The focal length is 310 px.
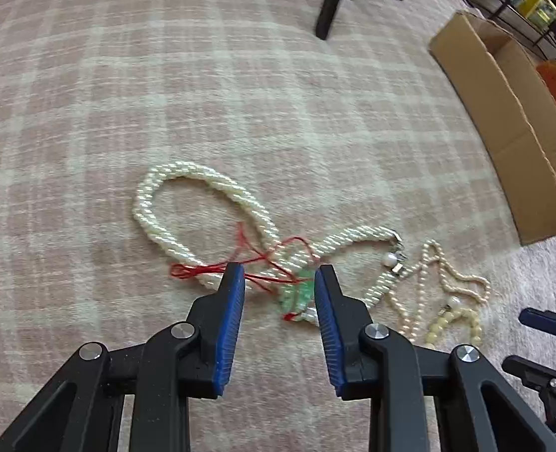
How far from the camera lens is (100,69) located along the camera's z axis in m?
0.160

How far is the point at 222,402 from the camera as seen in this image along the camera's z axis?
0.443ft

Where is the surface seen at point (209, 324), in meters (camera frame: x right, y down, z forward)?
(-0.020, 0.029, 0.085)

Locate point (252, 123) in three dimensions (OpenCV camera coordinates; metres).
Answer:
(-0.016, -0.063, 0.182)

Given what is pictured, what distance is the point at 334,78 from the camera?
0.217 meters

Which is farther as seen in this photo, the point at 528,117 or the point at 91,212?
the point at 528,117

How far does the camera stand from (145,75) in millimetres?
169

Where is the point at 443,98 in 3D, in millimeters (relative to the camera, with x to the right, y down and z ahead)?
(167, -123, 256)

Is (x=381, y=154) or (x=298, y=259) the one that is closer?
(x=298, y=259)

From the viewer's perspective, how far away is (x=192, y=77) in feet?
0.588

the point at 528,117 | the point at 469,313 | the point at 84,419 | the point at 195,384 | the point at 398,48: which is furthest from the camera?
the point at 528,117

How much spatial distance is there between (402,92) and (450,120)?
2.31 inches

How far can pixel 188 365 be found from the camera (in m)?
0.071

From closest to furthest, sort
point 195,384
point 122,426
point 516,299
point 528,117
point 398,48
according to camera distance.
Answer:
point 195,384, point 122,426, point 516,299, point 398,48, point 528,117

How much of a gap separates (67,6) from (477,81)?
39.5 cm

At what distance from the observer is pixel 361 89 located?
223 mm

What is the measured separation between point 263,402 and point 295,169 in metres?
0.134

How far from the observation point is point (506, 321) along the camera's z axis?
0.673 feet

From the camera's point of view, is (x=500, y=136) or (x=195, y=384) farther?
(x=500, y=136)

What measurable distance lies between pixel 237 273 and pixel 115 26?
207 mm

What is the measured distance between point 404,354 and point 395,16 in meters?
0.380

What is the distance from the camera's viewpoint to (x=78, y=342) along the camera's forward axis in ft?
0.395

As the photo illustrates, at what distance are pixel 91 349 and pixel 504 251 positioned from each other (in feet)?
0.992
